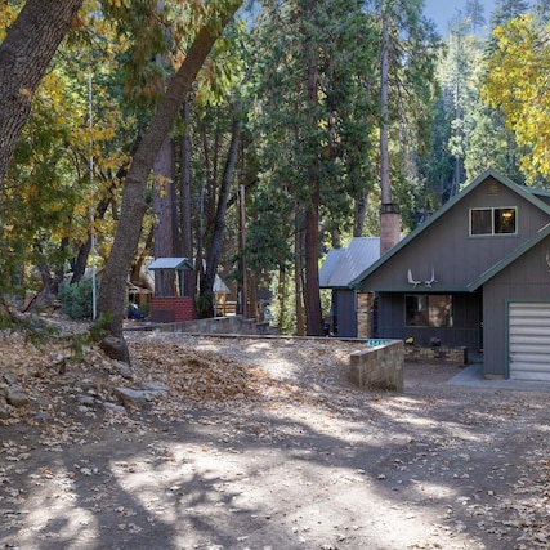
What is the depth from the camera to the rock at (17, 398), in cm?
693.8
